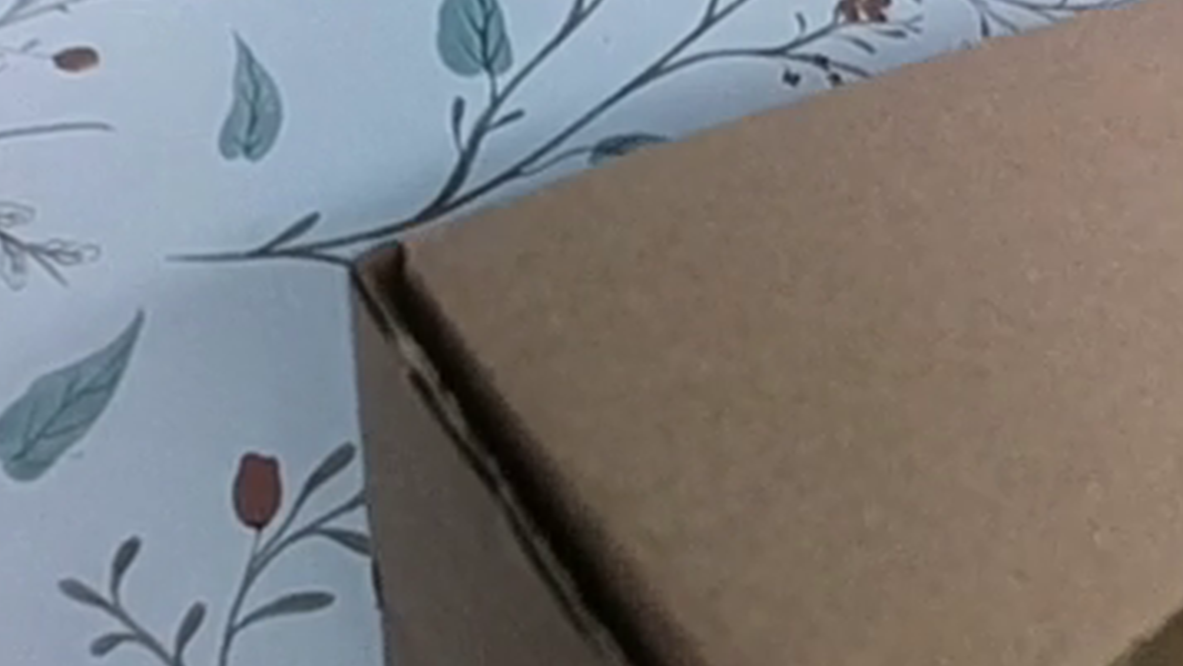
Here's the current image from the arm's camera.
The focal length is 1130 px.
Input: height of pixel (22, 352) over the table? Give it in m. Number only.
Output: 0.000
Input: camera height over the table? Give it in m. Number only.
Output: 0.162
